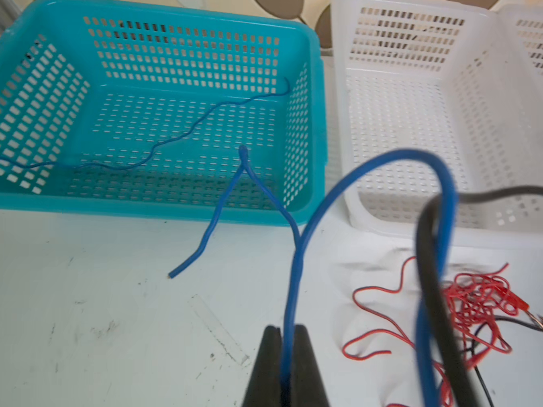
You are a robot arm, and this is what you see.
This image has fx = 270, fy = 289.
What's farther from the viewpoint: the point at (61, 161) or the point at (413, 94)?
the point at (413, 94)
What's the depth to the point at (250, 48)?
35.5 cm
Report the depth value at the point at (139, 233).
33.3 cm
